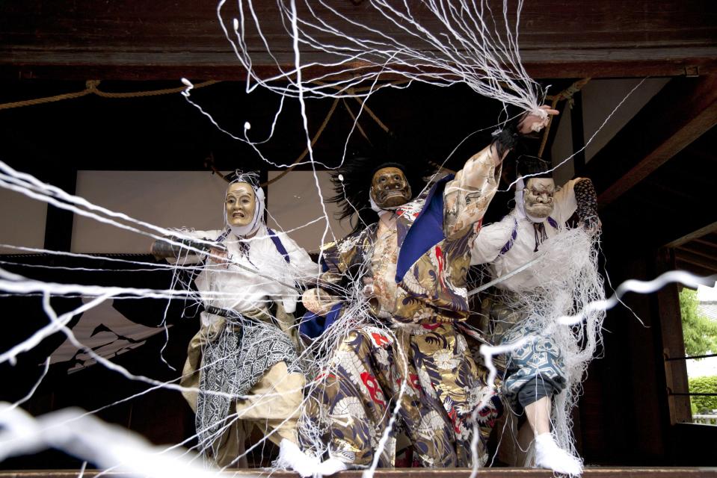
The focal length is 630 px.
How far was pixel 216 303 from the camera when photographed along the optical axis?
109 inches

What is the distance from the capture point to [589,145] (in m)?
3.78

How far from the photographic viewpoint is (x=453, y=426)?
241 centimetres

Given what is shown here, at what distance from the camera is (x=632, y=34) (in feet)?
7.62

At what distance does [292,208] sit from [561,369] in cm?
226

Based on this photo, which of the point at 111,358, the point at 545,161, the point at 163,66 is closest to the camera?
the point at 163,66

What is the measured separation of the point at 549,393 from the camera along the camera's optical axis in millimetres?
2365

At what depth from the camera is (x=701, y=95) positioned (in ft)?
7.98

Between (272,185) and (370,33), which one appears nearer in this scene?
(370,33)

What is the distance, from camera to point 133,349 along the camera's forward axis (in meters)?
4.02

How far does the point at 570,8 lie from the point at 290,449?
192 centimetres

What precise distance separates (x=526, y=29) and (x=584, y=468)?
1.55m

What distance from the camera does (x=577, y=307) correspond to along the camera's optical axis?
273 cm

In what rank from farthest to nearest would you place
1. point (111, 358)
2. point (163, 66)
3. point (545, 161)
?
point (111, 358) → point (545, 161) → point (163, 66)

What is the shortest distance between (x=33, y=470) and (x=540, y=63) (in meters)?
2.22

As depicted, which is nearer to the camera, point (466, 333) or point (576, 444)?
point (466, 333)

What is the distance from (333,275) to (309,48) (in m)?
0.98

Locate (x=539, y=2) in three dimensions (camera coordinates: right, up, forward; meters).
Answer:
(0.68, 0.89, 2.37)

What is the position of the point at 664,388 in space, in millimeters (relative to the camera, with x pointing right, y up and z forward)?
(1904, -929, 3916)

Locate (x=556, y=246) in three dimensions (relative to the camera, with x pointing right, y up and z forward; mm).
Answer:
(837, -30, 2658)

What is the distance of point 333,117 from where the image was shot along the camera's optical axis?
171 inches

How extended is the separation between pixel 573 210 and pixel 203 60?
1726mm

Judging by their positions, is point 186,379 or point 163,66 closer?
point 163,66
